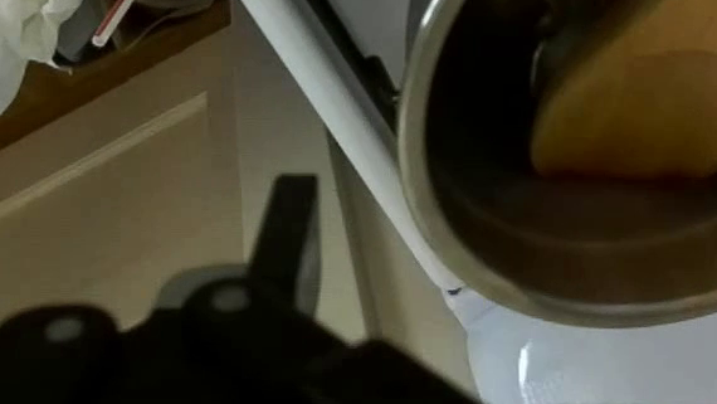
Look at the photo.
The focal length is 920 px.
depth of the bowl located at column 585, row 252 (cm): 29.0
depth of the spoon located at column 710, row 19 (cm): 23.2
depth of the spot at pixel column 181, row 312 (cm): 11.6
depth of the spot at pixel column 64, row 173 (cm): 120.3
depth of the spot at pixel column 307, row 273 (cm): 14.4
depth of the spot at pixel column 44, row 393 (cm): 10.0
